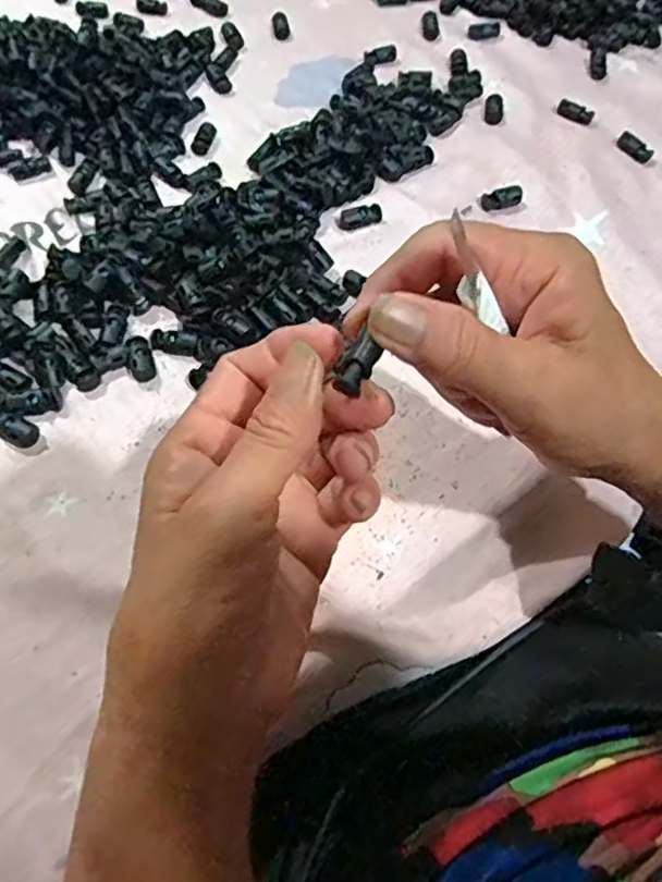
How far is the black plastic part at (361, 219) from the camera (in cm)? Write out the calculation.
Edges: (335, 222), (382, 211)
Physical size: about 3.2 cm
Size in pixels = sqrt((382 - 335)^2 + (222 - 211)^2) = 48 px
Focal length: about 660 px
Distance from the camera = focal length * physical size / size in pixels = 660 * 3.2 / 48 = 44.0 cm
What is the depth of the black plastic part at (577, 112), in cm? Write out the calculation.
Edges: (557, 105), (592, 120)
Physical size: about 2.9 cm
Size in pixels = sqrt((592 - 557)^2 + (120 - 105)^2) = 38 px
Distance from the camera = focal length * physical size / size in pixels = 660 * 2.9 / 38 = 50.4 cm
